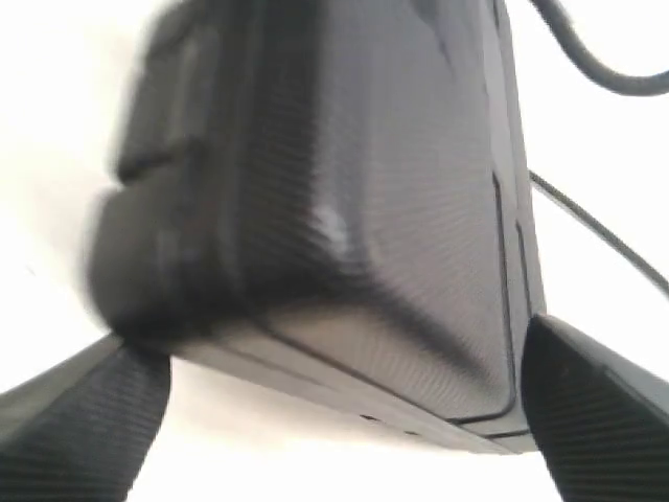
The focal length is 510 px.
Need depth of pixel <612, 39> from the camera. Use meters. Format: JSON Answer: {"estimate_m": 0.44}
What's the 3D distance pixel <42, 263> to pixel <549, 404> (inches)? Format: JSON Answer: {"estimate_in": 9}
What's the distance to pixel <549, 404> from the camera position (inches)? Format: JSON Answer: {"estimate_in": 4}
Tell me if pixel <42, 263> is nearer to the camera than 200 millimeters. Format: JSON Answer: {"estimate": false}
